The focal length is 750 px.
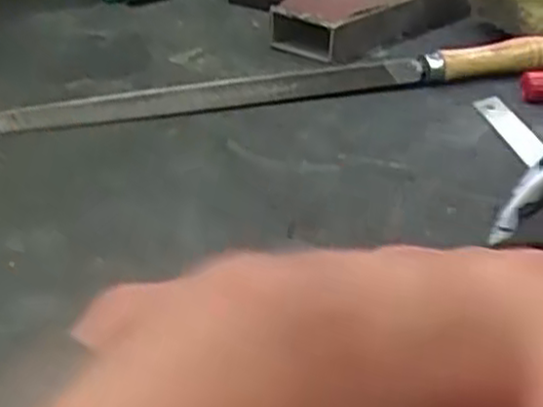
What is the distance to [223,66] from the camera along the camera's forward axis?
1.500ft

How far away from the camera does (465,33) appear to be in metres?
0.562

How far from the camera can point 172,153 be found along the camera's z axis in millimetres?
354

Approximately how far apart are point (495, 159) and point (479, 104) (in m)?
0.064

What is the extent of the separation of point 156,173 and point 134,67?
0.428 feet

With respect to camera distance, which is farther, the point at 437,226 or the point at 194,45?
the point at 194,45

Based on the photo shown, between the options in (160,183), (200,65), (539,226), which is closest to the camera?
(539,226)

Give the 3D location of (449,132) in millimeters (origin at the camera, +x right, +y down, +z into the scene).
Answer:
(91, -36, 381)

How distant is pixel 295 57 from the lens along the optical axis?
47.2cm

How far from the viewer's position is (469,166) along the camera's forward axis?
346mm

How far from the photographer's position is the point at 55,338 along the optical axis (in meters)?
0.240

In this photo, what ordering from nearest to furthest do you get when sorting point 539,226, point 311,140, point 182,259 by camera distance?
1. point 539,226
2. point 182,259
3. point 311,140

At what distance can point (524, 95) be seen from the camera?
0.420 meters

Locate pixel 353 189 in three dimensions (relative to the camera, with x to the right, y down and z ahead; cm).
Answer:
(3.6, -0.6, 32.7)

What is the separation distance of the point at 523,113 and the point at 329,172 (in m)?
0.130

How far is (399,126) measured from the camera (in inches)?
15.29

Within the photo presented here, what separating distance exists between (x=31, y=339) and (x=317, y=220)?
12.2cm

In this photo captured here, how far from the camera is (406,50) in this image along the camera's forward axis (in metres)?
0.492

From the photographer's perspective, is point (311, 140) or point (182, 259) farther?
point (311, 140)

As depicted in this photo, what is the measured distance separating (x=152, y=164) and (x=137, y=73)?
0.113 m

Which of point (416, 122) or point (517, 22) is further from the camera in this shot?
point (517, 22)

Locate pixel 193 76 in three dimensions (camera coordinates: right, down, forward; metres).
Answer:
(-0.046, -0.075, 0.446)
